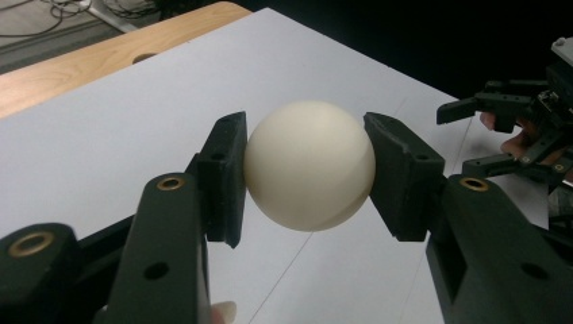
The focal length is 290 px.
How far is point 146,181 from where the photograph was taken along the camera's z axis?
26.2 centimetres

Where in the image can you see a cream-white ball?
[310,165]

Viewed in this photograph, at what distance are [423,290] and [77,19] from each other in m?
2.109

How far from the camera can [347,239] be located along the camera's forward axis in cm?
26.1

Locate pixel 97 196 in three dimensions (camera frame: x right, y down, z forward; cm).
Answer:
(-15.8, 2.9, 24.5)

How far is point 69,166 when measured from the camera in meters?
0.258

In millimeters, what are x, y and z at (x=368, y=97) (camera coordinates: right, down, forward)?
(116, -91, 414)

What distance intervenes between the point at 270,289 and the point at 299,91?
260 millimetres

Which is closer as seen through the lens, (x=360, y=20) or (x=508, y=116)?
(x=508, y=116)

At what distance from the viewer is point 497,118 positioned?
0.324m

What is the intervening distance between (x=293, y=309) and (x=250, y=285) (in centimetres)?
3.6

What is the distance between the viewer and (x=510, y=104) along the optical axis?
0.304 metres

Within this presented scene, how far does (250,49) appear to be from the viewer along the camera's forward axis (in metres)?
0.442

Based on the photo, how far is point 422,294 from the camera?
0.788 ft

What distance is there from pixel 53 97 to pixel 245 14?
0.369 m

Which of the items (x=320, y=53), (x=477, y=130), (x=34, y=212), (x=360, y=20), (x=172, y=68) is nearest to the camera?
(x=34, y=212)

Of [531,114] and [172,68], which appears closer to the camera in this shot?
[531,114]

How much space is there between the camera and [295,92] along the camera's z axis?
38.9cm
